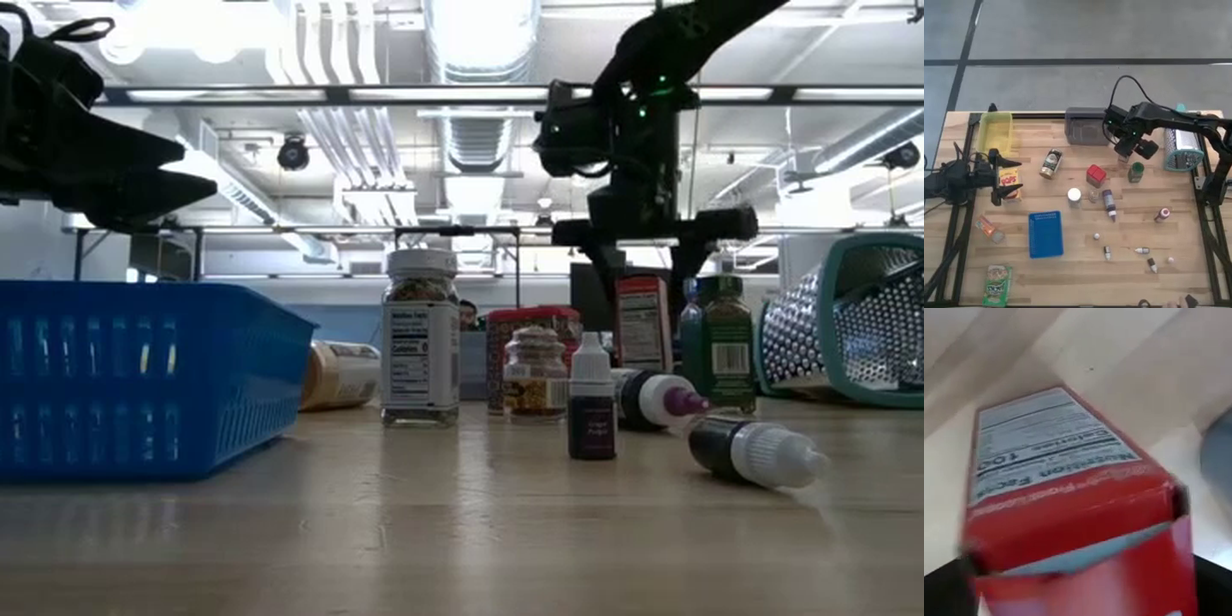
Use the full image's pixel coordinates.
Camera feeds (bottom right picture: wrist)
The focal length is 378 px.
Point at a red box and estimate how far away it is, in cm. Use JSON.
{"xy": [1083, 578], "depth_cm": 6.1}
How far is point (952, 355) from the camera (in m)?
0.157
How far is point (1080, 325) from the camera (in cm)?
15.8
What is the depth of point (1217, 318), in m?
0.163
